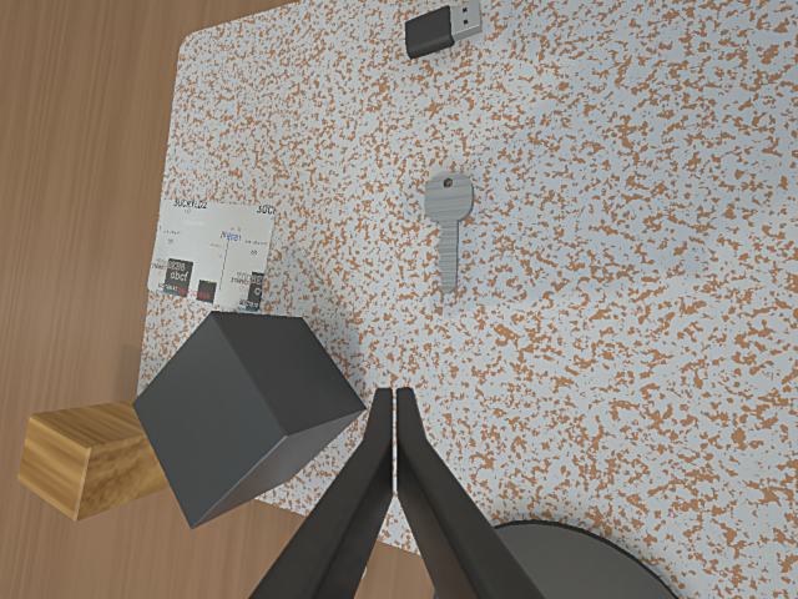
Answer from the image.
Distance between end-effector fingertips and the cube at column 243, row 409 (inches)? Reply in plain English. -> It measures 2.2 inches.
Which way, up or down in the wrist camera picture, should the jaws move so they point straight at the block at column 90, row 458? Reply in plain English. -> Down, toward the block at column 90, row 458.
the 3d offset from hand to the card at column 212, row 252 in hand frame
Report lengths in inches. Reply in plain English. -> Go 3.8 inches to the left, 0.8 inches up and 4.8 inches forward.
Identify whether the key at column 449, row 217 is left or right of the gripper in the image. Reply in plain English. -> Hmm, right.
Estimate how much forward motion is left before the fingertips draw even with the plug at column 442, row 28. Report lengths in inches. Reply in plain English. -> 3.9 inches in the pointing direction.
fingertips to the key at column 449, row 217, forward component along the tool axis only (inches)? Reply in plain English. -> About 2.8 inches along the axis.
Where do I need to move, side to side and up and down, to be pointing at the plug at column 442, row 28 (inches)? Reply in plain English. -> You'd go 0.8 inches to the right and 4.7 inches up.
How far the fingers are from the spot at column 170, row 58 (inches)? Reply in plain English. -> 10.5 inches, roughly.
